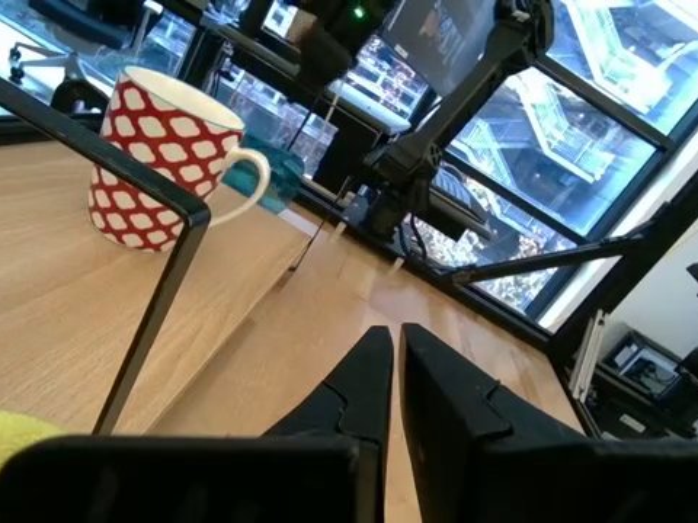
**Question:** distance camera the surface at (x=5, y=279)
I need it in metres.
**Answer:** 0.25 metres from the camera.

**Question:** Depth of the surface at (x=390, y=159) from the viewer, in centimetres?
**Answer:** It's 71 centimetres away.

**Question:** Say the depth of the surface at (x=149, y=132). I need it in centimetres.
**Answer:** About 27 centimetres from the camera.

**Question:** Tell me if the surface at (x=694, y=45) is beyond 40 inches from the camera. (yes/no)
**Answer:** yes

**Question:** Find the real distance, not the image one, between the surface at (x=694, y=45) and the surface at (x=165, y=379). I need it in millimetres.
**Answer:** Around 2591 millimetres.

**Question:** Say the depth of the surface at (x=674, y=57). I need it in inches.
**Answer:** Roughly 80 inches.

